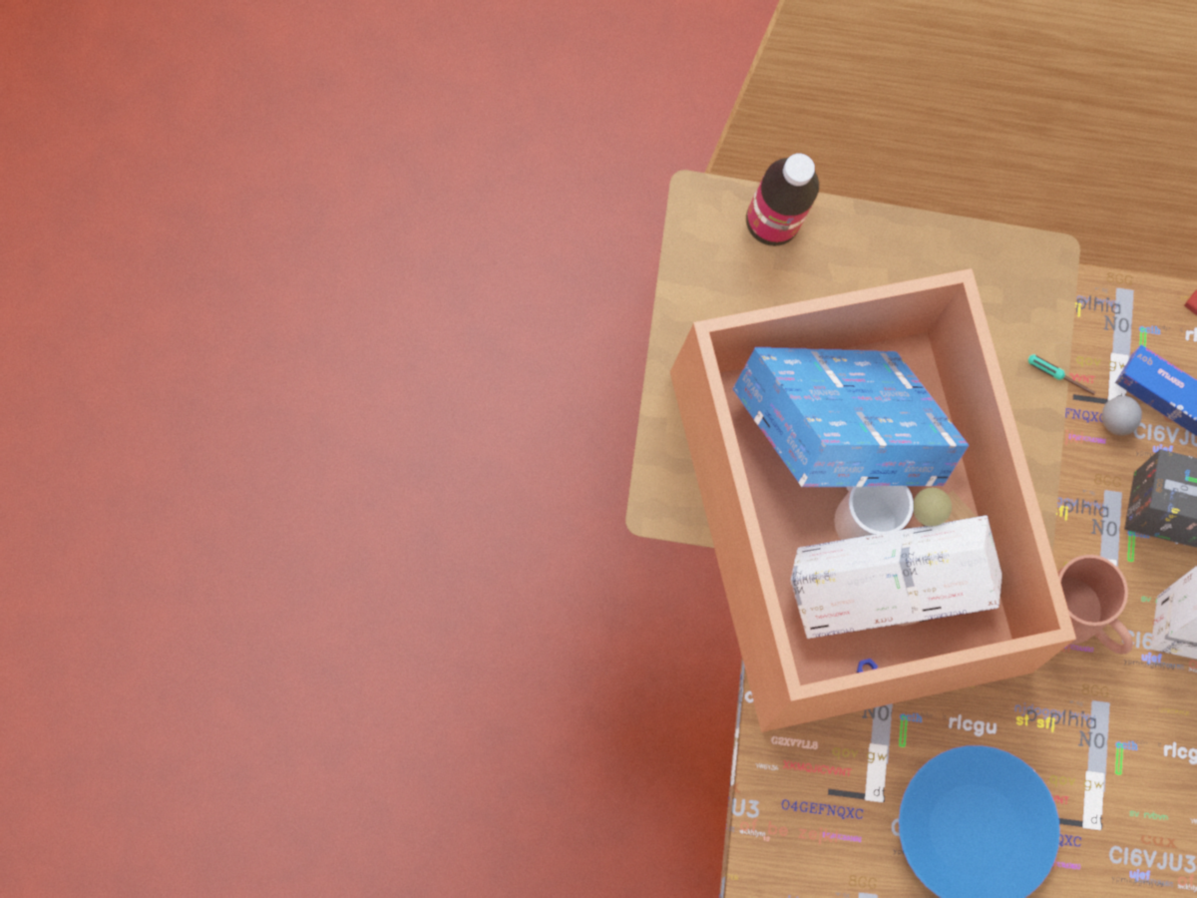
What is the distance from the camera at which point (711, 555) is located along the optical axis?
4.12 meters

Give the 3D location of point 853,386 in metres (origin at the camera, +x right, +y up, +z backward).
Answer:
(0.264, 0.065, -3.160)

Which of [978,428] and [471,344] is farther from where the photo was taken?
[471,344]

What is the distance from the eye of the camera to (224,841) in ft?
12.93

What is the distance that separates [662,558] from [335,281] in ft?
1.92

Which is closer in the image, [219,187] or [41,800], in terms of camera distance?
[41,800]

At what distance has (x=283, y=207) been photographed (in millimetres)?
4186

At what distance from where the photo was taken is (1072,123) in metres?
3.77

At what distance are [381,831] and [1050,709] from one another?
1.09m

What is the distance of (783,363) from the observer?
313.7 cm

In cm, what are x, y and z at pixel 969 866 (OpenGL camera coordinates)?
(38.4, -43.2, -315.5)

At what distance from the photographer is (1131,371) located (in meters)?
3.29

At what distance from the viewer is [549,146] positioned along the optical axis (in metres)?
4.26

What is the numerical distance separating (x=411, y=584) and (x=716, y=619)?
413 millimetres

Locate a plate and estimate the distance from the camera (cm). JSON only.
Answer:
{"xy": [979, 824], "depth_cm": 316.9}

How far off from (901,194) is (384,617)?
0.89 meters

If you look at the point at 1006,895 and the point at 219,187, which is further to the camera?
the point at 219,187

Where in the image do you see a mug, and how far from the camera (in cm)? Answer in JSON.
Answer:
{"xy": [873, 511], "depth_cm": 324.3}

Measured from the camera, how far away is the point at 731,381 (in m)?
3.27
